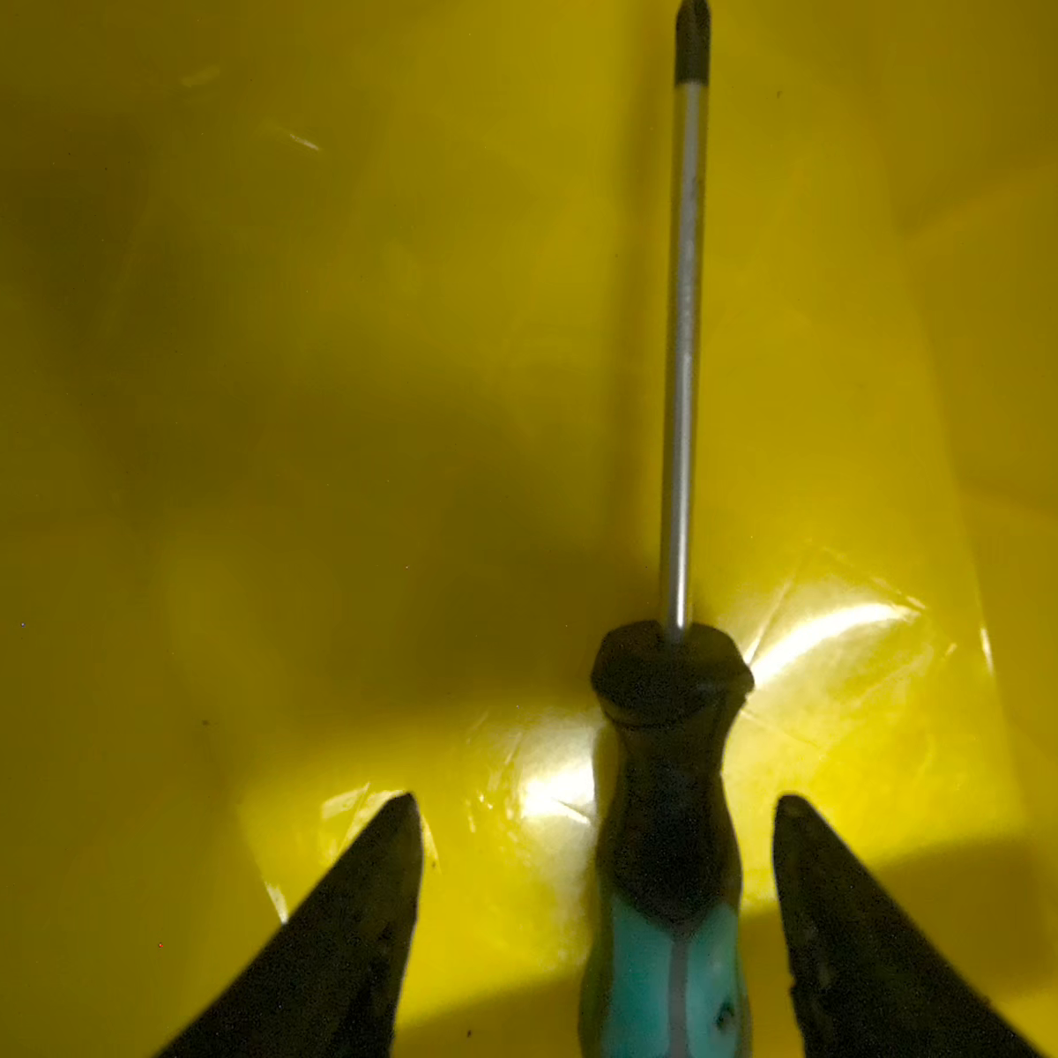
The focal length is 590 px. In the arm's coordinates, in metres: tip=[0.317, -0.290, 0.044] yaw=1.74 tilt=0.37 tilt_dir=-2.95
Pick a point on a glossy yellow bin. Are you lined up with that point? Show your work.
Glossy yellow bin: pixel (135, 459)
Going straight down, the gripper lands at: (601, 813)
Gap right in the picture ≈ -0.092 m
Gap up in the picture ≈ 0.057 m
Picture right, in the arm's axes = (cos(yaw), sin(yaw)) = (cos(1.74), sin(1.74)) = (-0.168, 0.986)
Picture up, in the arm's axes = (-sin(yaw), cos(yaw)) = (-0.986, -0.168)
Move = gap right × picture right + gap up × picture up = -0.092 × (-0.168, 0.986) + 0.057 × (-0.986, -0.168) = (-0.041, -0.100) m
New position = tip + move = (0.317, -0.290) + (-0.041, -0.100) = (0.276, -0.390) m
Distance to move = √((-0.041)² + (-0.100)²) = 0.108 m
Lined up (within 0.02 m)? 0.108 ≥ 0.02, so no
